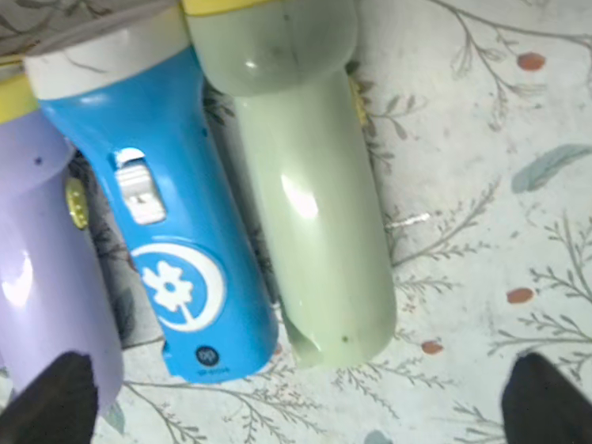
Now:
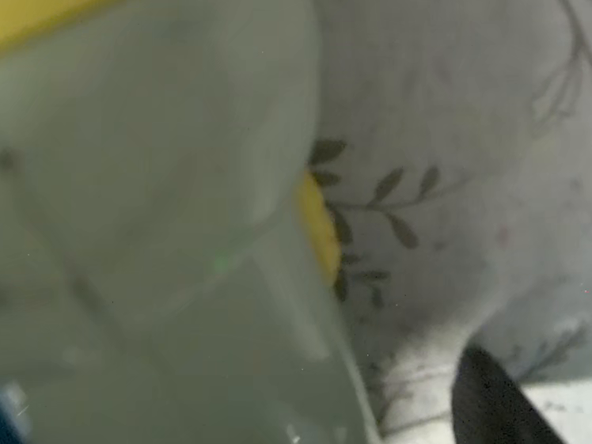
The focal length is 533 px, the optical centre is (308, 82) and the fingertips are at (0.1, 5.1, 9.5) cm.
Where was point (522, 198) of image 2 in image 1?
[453, 112]
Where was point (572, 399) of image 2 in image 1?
[493, 240]
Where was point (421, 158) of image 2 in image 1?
[407, 90]
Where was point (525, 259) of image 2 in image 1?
[458, 146]
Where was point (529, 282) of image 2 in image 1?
[461, 159]
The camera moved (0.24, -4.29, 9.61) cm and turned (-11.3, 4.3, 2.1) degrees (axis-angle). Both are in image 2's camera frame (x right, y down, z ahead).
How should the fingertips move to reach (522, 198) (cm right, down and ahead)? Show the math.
In image 1: (453, 112)
Lens distortion: small
Without the rotation = (453, 112) rotated by (11.3, -4.3, -2.1) degrees = (411, 2)
Parallax in y = 2 - 198 = -196 px
Pixels from centre = 2 - 82 = -80 px
Depth = (focal length · move down - pixels from centre · move ahead) / parallax = (533 · (-4.29) - (-80) · 9.61) / (-196) = (-2286.57 - (-768.8)) / (-196) = -1517.77 / (-196) = 7.7 cm
Right of the camera = (x - centre x) · depth / focal length = (522 - 308) · 7.7 / 533 = 3.1 cm
Down from the camera = (y - centre y) · depth / focal length = (198 - 82) · 7.7 / 533 = 1.7 cm
Offset = (right, down, depth) - fingertips = (3.1, 1.7, 7.7) - (0.1, 5.1, 9.5) = (3.0, -3.4, -1.8) cm
Between the fingers? no
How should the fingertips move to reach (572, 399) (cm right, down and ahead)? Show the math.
In image 1: (493, 240)
Lens distortion: small
Without the rotation = (493, 240) rotated by (11.3, -4.3, -2.1) degrees = (447, 123)
Parallax in y = 123 - 399 = -276 px
Pixels from centre = 123 - 82 = 41 px
Depth = (focal length · move down - pixels from centre · move ahead) / parallax = (533 · (-4.29) - 41 · 9.61) / (-276) = (-2286.57 - 394.01) / (-276) = -2680.58 / (-276) = 9.7 cm
Right of the camera ≈ 4.8 cm
Down from the camera ≈ 5.4 cm
Offset = (right, down, depth) - fingertips = (4.8, 5.4, 9.7) - (0.1, 5.1, 9.5) = (4.7, 0.3, 0.2) cm
Between the fingers? maybe
